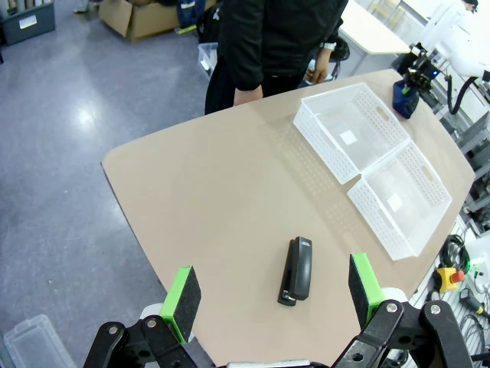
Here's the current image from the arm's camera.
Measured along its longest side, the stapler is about 12.1 cm.
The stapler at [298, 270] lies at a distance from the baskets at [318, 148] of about 30.4 cm.
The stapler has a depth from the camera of 43.4 cm.
